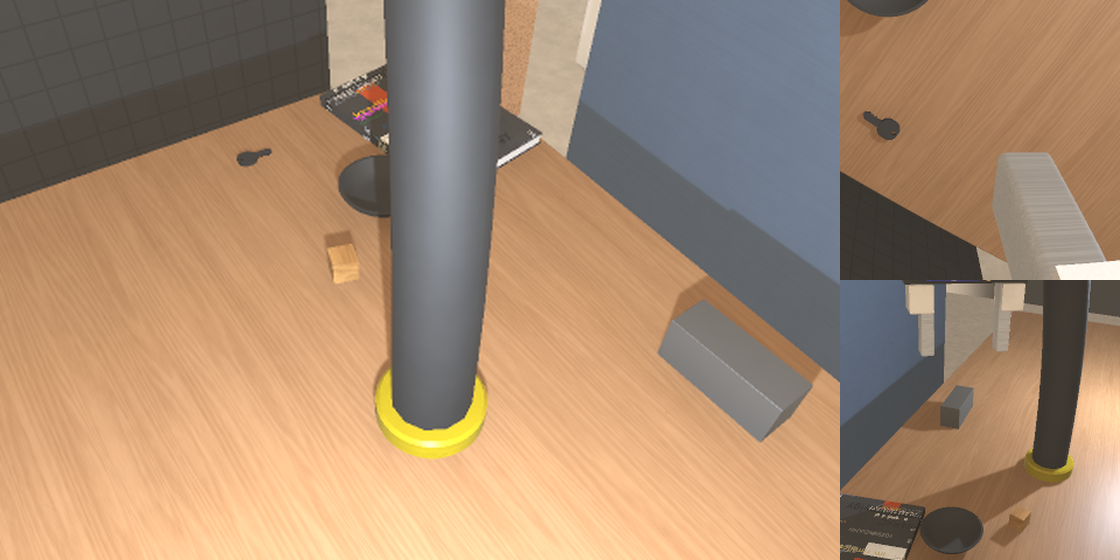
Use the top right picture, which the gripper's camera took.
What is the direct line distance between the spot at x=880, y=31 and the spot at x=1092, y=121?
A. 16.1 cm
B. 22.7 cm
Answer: B
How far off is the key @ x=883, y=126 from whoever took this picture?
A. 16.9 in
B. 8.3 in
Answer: A
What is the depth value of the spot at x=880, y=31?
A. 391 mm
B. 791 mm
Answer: A
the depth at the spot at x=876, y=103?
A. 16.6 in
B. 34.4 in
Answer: A
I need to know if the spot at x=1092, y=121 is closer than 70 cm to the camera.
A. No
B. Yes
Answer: B
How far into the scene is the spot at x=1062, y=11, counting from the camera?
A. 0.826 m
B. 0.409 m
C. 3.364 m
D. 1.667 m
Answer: B
